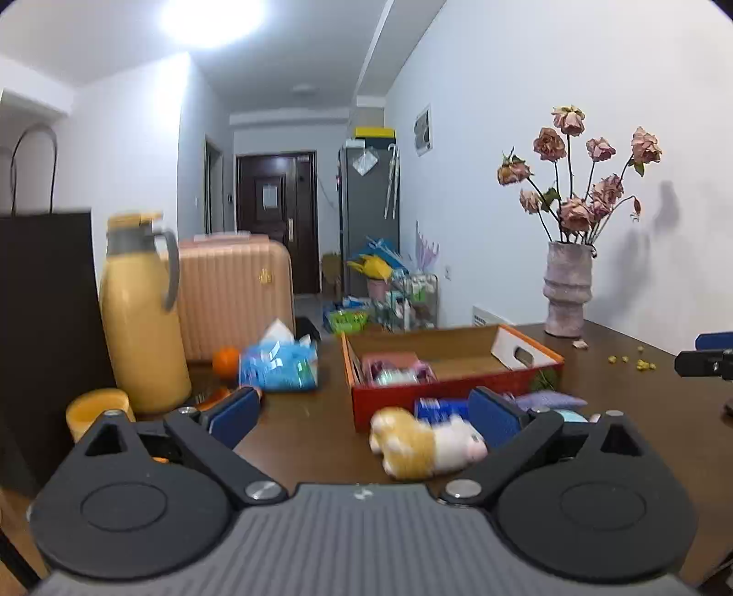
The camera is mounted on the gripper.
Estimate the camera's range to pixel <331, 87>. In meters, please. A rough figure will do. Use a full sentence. In camera coordinates, pixel <331, 87> has a depth of 3.50 m.
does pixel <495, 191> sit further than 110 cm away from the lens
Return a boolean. True
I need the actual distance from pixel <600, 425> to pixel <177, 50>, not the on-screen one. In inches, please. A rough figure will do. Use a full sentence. The direct distance between pixel <600, 425> and pixel <177, 50> works out to 137 in.
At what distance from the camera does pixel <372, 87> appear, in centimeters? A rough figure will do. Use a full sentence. The distance between the lens and pixel <372, 87> is 321 cm.
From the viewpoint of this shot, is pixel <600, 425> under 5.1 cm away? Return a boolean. False
